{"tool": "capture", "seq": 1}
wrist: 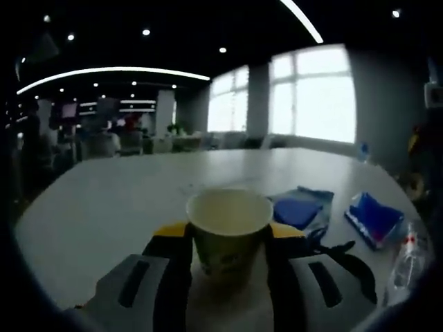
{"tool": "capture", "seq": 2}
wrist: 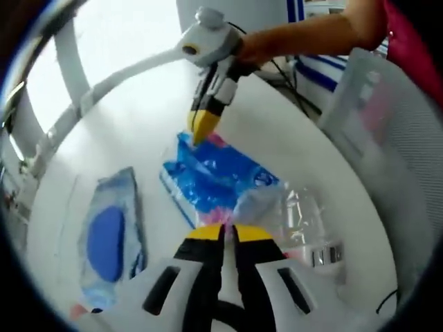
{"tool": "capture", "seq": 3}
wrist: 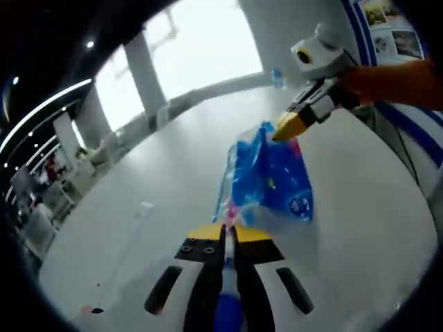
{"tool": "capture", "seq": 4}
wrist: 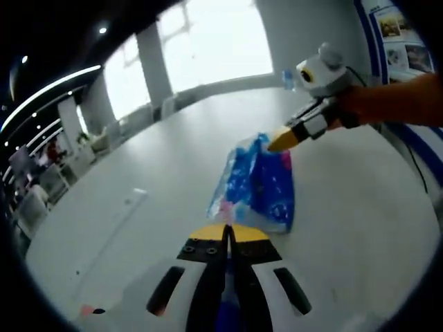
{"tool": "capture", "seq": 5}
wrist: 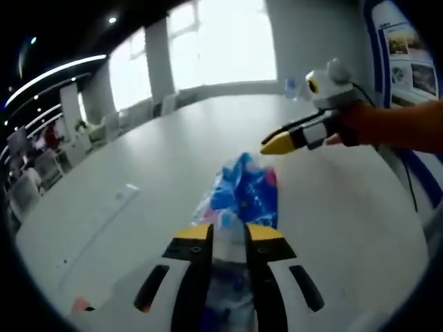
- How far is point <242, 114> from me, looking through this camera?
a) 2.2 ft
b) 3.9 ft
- a) 2.2 ft
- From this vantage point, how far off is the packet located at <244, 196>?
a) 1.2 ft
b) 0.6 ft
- b) 0.6 ft
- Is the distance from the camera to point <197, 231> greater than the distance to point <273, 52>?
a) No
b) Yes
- a) No
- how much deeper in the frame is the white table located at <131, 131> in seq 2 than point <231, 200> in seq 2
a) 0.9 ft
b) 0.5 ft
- b) 0.5 ft
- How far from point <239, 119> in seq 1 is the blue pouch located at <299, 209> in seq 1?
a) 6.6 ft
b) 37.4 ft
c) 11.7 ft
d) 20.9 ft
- c) 11.7 ft
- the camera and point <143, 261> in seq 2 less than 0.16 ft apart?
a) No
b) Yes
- a) No
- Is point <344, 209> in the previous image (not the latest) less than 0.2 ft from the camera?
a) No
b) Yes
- a) No
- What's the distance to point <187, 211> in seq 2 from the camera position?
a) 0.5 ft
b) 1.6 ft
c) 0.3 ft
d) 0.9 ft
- a) 0.5 ft
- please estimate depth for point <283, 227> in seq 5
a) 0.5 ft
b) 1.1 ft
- a) 0.5 ft
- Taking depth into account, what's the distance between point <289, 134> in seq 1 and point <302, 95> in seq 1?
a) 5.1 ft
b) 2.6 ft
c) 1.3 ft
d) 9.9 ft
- b) 2.6 ft
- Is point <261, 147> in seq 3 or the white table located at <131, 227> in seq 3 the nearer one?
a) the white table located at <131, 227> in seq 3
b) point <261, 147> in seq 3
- b) point <261, 147> in seq 3
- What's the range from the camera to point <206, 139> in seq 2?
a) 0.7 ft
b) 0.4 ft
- a) 0.7 ft
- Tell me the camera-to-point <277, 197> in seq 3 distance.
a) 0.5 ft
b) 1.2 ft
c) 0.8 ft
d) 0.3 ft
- a) 0.5 ft
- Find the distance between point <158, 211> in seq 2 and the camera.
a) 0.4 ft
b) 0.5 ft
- b) 0.5 ft
